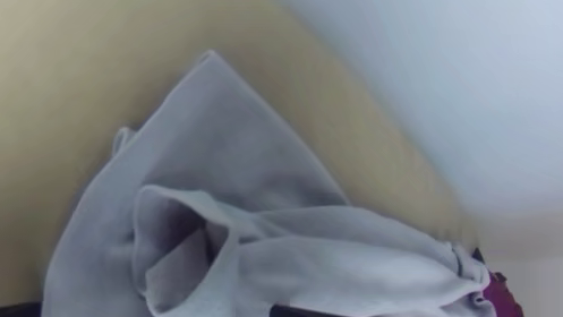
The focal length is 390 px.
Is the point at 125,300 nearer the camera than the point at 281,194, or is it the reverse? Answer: point at 125,300
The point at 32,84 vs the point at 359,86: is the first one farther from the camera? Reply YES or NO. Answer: NO
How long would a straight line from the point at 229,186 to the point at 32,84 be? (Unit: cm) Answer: 8.3
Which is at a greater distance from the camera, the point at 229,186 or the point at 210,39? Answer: point at 210,39
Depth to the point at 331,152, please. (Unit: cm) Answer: 27.1
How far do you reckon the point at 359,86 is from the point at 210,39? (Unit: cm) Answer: 19.0
